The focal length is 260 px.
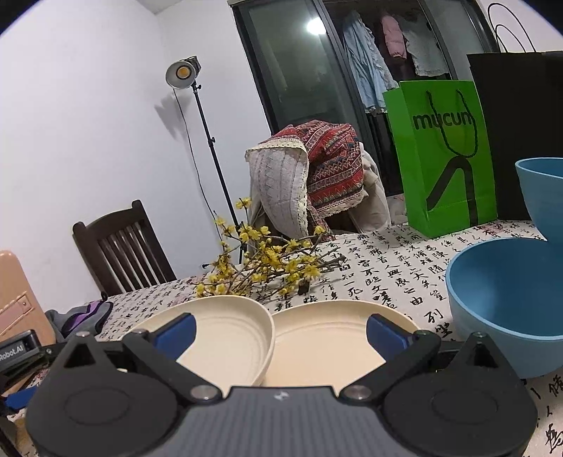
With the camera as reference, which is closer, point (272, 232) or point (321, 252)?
point (321, 252)

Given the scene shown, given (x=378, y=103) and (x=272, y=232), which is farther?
(x=378, y=103)

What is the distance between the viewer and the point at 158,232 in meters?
1.204

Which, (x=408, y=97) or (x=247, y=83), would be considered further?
(x=247, y=83)

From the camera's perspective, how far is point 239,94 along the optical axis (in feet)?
5.165

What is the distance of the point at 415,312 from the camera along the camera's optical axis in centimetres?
25.8

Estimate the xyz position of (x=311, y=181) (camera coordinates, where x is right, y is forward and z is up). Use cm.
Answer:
(11.0, 95.8, 27.2)

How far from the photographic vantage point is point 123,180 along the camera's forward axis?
97.6 cm

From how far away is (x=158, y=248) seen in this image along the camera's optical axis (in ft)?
3.505

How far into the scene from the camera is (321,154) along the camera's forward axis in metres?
0.916

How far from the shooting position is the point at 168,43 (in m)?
1.393

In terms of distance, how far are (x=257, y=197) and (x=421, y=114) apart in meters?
0.811

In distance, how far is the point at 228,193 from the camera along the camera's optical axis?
1.744 metres

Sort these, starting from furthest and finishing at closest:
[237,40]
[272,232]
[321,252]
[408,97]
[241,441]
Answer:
[237,40], [272,232], [321,252], [408,97], [241,441]

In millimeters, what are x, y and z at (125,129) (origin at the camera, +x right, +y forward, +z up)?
(-777, 1011, 613)

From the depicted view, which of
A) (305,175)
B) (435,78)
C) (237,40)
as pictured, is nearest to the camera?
(305,175)

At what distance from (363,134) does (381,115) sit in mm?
722

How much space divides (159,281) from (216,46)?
5.587ft

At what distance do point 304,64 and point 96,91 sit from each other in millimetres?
1479

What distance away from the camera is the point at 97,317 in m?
0.458

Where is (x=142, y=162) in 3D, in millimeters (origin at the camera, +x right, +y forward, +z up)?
(-720, 1149, 471)

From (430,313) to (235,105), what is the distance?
1808 millimetres

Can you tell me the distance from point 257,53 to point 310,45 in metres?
0.421
